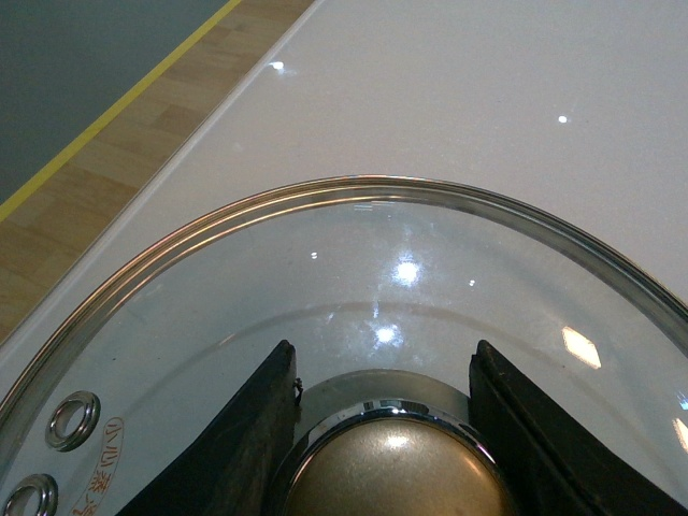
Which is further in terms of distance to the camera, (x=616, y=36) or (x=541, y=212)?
(x=616, y=36)

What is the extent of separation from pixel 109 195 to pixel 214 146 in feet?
3.757

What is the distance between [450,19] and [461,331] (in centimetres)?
27.5

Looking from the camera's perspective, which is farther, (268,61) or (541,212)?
(268,61)

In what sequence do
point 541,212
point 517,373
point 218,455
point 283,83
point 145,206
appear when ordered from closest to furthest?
point 218,455
point 517,373
point 541,212
point 145,206
point 283,83

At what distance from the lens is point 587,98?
269 mm

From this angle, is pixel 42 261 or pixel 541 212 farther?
pixel 42 261

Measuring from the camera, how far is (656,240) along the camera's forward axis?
0.203 meters

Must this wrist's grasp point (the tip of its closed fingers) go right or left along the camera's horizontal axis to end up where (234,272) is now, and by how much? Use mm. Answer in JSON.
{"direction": "left", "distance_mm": 52}

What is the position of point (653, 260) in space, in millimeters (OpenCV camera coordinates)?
(143, -2, 197)

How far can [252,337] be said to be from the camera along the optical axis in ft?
0.536

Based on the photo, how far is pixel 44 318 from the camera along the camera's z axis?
0.648 ft

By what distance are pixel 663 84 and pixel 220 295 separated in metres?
0.302

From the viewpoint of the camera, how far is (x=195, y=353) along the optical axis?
0.518ft

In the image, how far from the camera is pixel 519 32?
31.6cm

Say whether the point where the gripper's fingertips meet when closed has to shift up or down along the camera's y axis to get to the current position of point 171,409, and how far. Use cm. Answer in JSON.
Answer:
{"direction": "down", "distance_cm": 2.8}

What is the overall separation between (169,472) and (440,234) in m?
0.139

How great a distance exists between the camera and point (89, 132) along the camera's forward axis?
140.4 centimetres

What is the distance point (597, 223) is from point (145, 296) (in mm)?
208

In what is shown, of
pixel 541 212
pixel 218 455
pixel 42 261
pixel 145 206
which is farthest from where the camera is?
pixel 42 261

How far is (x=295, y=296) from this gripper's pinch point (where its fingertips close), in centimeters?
7.4

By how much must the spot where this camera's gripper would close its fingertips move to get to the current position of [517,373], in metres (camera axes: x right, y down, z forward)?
(0.026, 0.001, -0.015)

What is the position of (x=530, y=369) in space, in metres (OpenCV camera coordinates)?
(0.068, 0.038, 0.155)

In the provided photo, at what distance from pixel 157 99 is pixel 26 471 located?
1.590 metres

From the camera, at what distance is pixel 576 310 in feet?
0.524

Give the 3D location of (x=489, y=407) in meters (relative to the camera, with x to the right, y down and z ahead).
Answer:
(0.029, 0.029, 0.086)

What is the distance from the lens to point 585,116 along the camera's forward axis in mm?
259
